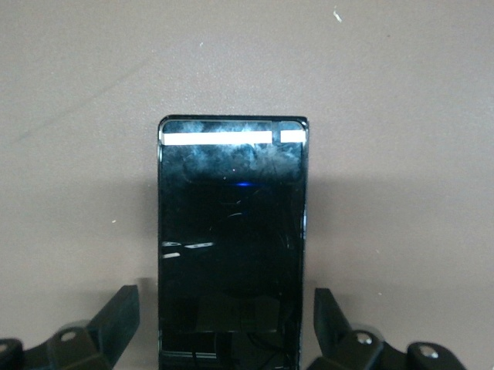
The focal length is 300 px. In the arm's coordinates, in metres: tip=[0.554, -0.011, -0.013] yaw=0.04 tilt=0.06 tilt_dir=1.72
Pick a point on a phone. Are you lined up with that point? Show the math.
Phone: pixel (232, 171)
Spot straight below the gripper: (229, 294)
Offset right in the image ≈ 0.005 m
Offset up in the image ≈ 0.068 m
Image right, in the arm's axes = (cos(yaw), sin(yaw)) = (cos(0.04), sin(0.04)) = (0.999, 0.040)
Image up, in the arm's axes = (-sin(yaw), cos(yaw)) = (-0.040, 0.999)
Move = offset right × image right + offset up × image up = 0.005 × (0.999, 0.040) + 0.068 × (-0.040, 0.999) = (0.002, 0.068) m
Goal = tip + move = (0.554, -0.011) + (0.002, 0.068) = (0.556, 0.057) m
Distance to move = √(0.002² + 0.068²) = 0.068 m
Lined up (within 0.02 m)? 0.068 ≥ 0.02, so no
